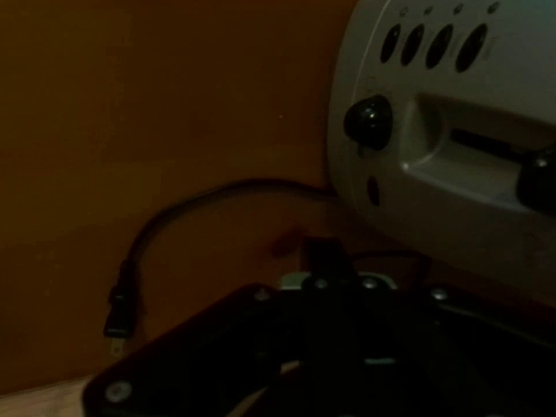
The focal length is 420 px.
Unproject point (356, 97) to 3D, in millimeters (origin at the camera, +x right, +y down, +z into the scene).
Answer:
(40, -57, 221)

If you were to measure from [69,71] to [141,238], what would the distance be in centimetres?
10.4

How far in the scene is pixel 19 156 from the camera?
218 mm

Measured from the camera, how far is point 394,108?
0.196 metres

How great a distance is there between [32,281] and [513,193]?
25.5 cm

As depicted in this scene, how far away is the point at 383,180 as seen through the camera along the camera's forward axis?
8.33 inches

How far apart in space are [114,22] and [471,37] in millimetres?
163

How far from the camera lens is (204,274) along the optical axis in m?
0.289

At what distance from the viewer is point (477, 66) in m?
0.160

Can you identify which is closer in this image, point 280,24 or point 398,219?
point 398,219

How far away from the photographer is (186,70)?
9.09 inches

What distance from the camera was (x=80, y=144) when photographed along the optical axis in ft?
0.742

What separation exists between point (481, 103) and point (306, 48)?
12.1cm

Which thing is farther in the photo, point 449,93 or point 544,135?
point 449,93

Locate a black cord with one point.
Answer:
[226,188]

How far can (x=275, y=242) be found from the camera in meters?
0.300

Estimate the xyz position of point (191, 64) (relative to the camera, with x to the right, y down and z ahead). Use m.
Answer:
(-0.047, -0.079, 0.230)

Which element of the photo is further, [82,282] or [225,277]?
[225,277]
